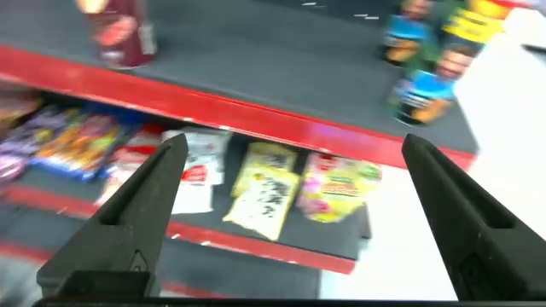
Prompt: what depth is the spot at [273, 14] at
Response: 20.5 inches

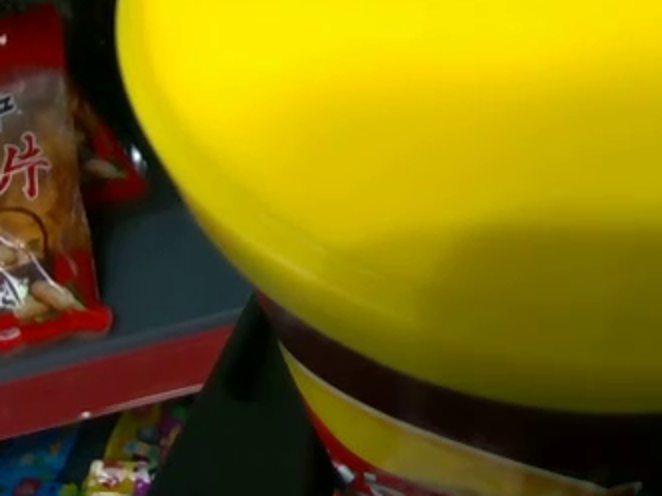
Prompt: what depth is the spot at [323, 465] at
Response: 3.1 inches

